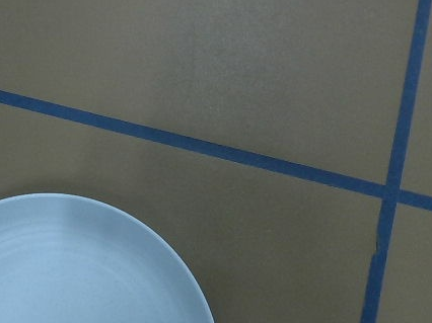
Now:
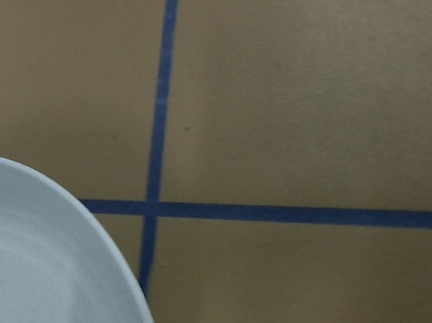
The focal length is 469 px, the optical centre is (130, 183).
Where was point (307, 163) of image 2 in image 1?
[5, 56]
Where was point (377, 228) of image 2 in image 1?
[36, 112]
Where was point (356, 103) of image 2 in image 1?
[52, 20]
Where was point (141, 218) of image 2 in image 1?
out of view
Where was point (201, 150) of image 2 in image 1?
out of view
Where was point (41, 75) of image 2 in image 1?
out of view
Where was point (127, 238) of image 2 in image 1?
out of view
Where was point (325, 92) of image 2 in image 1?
[34, 6]
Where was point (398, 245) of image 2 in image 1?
[44, 126]
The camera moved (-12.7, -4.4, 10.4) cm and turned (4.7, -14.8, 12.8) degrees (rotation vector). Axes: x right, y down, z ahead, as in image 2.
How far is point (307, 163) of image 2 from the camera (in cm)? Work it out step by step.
Same point in image 1: (5, 56)
Lens distortion: small
Without the rotation = (5, 56) rotated by (-4.7, 14.8, -12.8) degrees = (110, 116)
Disparity in x = 110 - 307 = -197 px
Pixels from centre = 110 - 130 = -20 px
Depth = (focal length × move right - pixels from centre × move ahead) / disparity = (469 × (-12.7) - (-20) × 10.4) / (-197) = (-5956.3 - (-208)) / (-197) = -5748.3 / (-197) = 29.2 cm
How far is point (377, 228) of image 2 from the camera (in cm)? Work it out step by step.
Same point in image 1: (36, 112)
Lens distortion: small
Without the rotation = (36, 112) rotated by (-4.7, 14.8, -12.8) degrees = (149, 160)
Disparity in x = 149 - 377 = -228 px
Pixels from centre = 149 - 130 = 19 px
Depth = (focal length × move right - pixels from centre × move ahead) / disparity = (469 × (-12.7) - 19 × 10.4) / (-228) = (-5956.3 - 197.6) / (-228) = -6153.9 / (-228) = 27.0 cm
